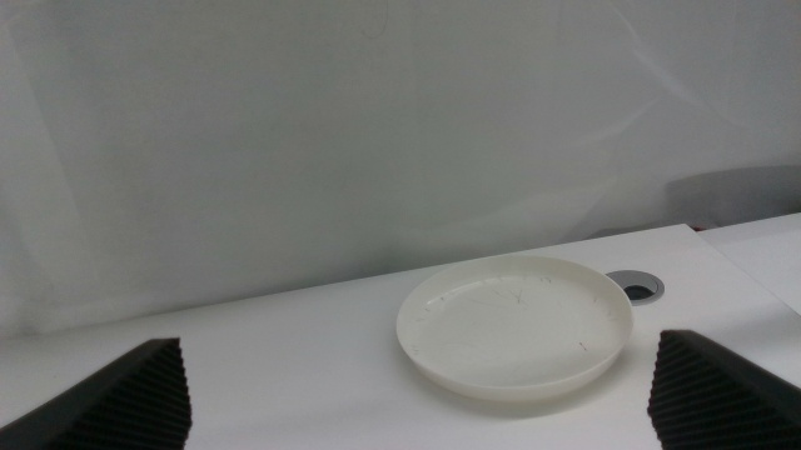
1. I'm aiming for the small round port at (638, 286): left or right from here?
Right
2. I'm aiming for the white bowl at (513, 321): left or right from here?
Right
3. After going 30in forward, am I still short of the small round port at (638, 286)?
No
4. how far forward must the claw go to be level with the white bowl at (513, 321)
Roughly 30.7cm
